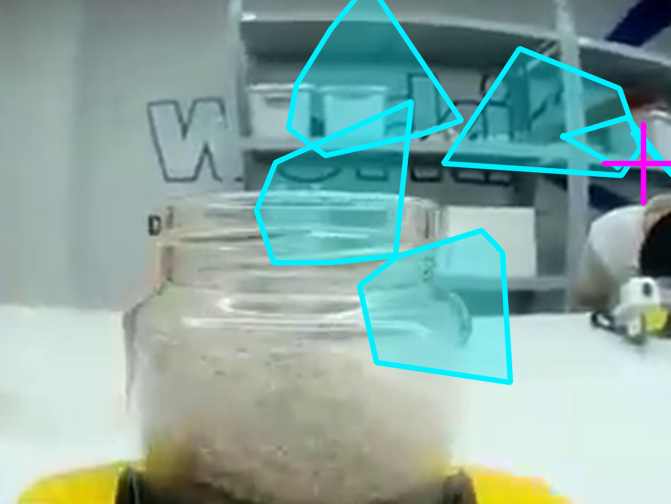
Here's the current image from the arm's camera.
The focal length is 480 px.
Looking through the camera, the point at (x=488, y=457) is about 0.31 m away.
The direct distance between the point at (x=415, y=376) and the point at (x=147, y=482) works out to 0.06 m.
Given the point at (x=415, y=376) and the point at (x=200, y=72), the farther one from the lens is the point at (x=200, y=72).
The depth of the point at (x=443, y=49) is 2.16 m.
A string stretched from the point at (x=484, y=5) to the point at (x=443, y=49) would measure 0.64 m.
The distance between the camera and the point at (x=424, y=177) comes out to 2.47 m.
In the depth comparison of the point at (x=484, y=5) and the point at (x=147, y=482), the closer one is the point at (x=147, y=482).
